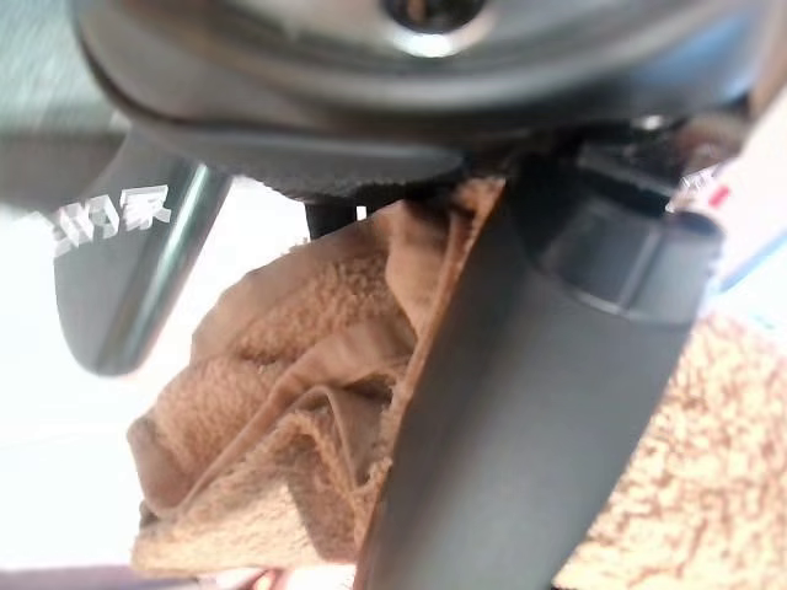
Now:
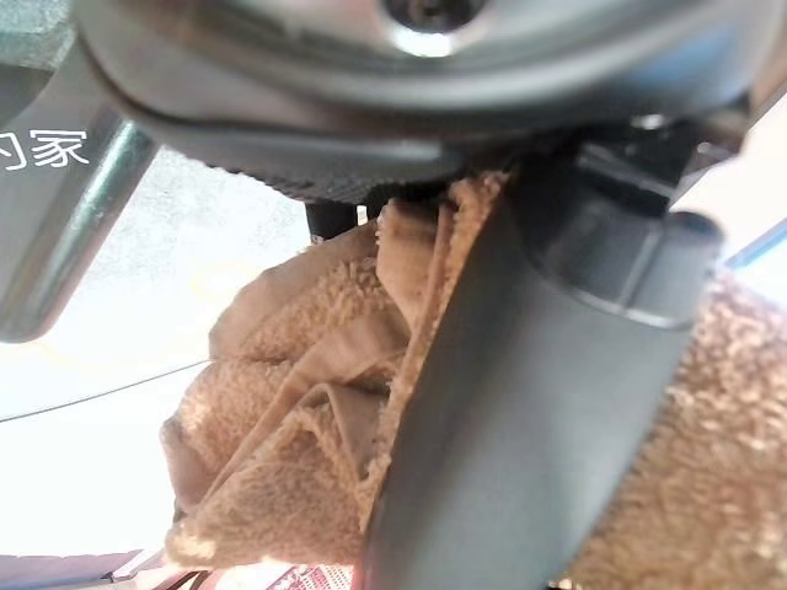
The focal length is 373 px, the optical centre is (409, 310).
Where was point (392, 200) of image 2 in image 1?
on the gripper
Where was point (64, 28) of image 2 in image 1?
hidden
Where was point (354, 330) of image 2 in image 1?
moved
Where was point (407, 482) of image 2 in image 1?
on the gripper
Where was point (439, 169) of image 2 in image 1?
on the gripper
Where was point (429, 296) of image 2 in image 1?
moved
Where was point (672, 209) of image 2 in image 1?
on the gripper
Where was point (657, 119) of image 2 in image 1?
on the gripper
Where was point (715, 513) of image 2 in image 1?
moved
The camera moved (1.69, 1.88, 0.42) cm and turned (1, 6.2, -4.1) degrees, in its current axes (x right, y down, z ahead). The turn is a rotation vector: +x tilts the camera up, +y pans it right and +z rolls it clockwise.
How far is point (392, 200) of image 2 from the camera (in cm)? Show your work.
Match in image 1: it moves with the camera, so can't triangulate
Depth ≈ 8.0 cm
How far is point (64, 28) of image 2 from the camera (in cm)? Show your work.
Match in image 1: hidden, so can't triangulate
Depth ≈ 18.6 cm
